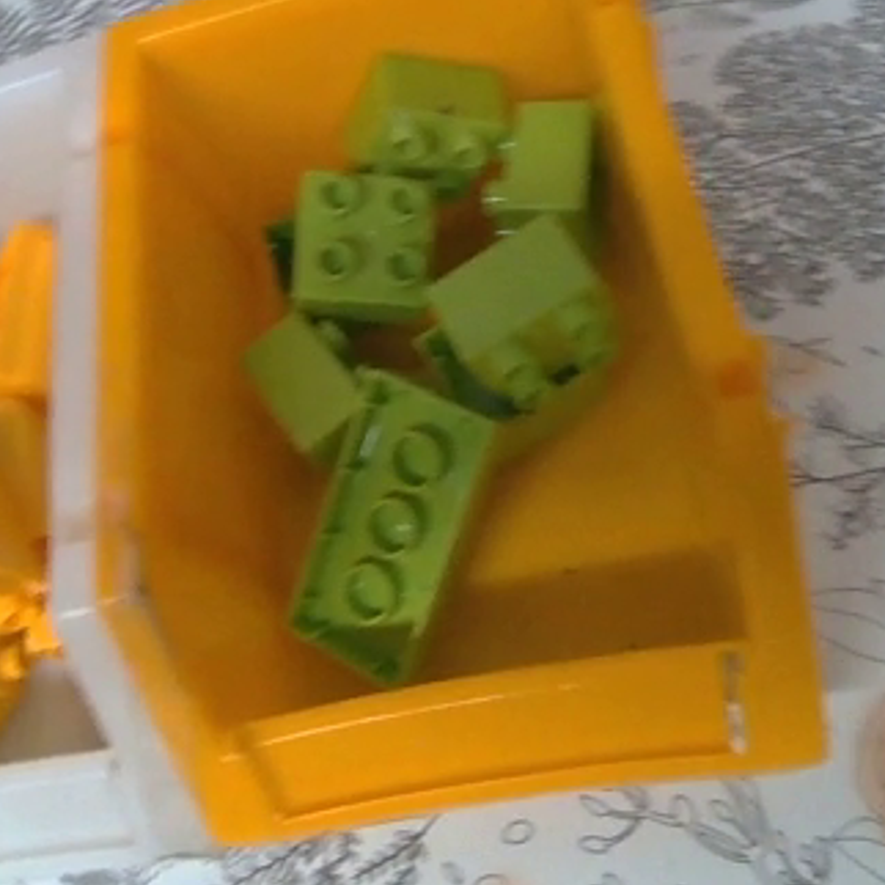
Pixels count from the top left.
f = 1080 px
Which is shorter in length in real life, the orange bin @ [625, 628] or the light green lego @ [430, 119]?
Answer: light green lego
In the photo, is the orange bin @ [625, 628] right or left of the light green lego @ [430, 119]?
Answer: right
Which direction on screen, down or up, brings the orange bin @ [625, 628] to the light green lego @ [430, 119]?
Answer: up
